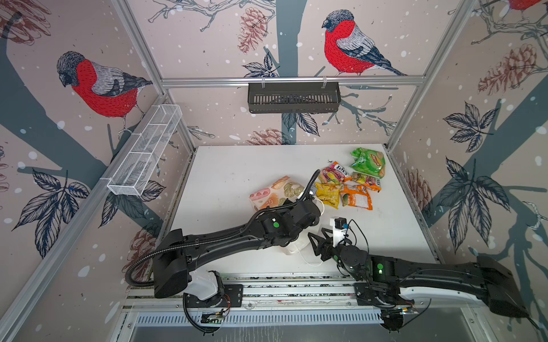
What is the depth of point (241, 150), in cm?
123.4
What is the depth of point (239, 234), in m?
0.473
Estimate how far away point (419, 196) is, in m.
1.016
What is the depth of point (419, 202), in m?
1.016
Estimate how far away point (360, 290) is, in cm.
74.8
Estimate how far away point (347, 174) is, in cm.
105.5
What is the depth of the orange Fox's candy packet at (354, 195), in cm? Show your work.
True span: about 14.7 cm
Endpoints: (339, 192), (370, 198)
Span in pixels = sqrt((370 - 339)^2 + (198 - 192)^2) = 32 px
Focal length: about 210 px
Depth = focal length * true span / span in pixels = 210 * 14.7 / 32 = 96.5 cm
